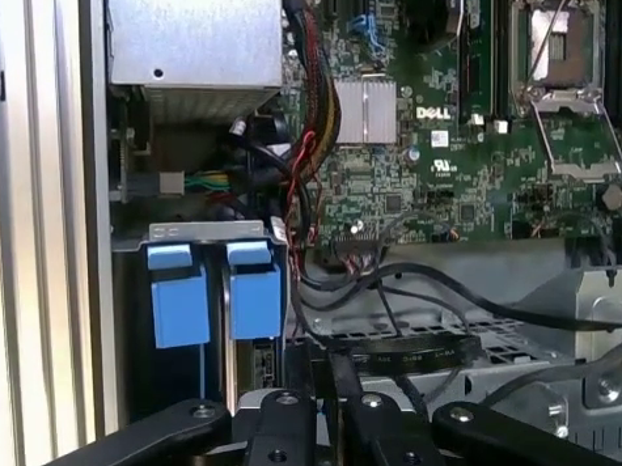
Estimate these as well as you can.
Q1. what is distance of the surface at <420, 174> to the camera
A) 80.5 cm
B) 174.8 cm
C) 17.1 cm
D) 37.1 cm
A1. D

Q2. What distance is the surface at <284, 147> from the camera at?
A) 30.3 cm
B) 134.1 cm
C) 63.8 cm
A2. A

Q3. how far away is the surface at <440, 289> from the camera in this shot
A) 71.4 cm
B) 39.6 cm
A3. B

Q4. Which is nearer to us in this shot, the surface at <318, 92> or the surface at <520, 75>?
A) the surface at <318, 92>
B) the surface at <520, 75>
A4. A

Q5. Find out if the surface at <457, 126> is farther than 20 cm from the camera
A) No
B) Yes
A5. B

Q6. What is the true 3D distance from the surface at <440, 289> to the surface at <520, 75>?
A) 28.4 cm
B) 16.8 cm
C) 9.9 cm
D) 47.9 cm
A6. B

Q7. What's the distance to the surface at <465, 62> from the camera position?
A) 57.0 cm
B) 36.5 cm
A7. B

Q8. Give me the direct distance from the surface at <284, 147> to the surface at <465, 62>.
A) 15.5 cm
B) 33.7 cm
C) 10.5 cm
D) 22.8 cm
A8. A

